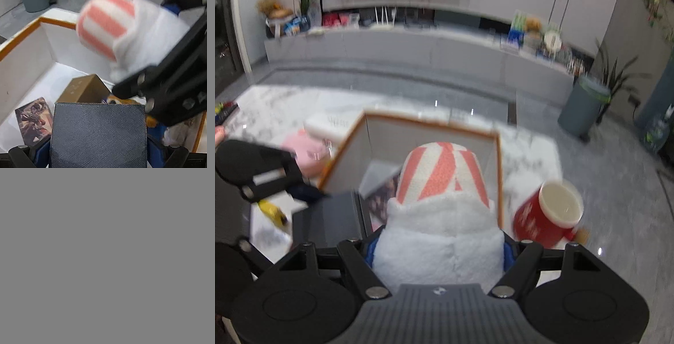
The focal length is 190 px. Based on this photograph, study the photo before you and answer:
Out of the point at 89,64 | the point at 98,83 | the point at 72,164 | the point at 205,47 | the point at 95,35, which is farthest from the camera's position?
the point at 89,64

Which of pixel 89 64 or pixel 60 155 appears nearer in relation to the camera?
pixel 60 155

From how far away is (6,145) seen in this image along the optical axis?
0.274m

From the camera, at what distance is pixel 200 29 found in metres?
0.082

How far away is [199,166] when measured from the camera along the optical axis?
0.266 feet

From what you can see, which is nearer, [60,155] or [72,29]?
[60,155]

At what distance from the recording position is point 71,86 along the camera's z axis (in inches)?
11.47

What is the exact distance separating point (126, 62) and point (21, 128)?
0.223m

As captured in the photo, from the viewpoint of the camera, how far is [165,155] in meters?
0.094

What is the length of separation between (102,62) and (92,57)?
0.020 meters

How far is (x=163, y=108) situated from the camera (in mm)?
81

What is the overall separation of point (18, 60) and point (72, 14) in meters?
0.281

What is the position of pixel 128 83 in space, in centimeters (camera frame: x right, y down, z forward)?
(1.8, -0.1, 12.8)

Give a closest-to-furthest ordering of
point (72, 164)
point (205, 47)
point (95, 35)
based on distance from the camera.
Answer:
point (205, 47), point (72, 164), point (95, 35)

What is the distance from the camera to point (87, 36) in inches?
5.35

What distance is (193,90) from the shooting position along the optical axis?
0.070 metres

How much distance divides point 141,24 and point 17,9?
1.719m

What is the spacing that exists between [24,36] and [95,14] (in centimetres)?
21.9

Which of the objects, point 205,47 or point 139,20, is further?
point 139,20

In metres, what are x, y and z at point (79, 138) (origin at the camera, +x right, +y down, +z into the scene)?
(-0.015, 0.034, 0.112)

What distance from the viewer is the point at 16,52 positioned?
29.1 cm

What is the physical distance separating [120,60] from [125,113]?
0.037 meters

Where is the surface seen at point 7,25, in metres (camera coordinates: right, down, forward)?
(-0.776, -0.488, 1.314)
